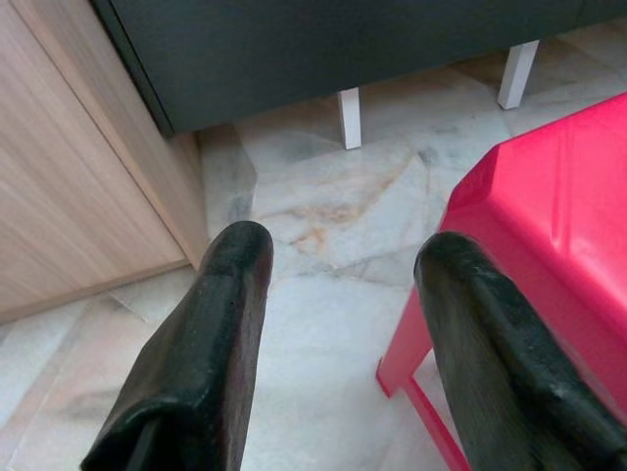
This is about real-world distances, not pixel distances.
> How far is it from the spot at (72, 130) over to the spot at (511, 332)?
roughly 53.3 cm
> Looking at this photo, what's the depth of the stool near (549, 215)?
roughly 21.6 cm
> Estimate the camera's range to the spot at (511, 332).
roughly 6.3 cm
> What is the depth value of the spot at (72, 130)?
roughly 46.8 cm
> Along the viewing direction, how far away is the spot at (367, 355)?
roughly 65.1 cm
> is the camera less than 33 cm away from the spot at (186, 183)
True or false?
false
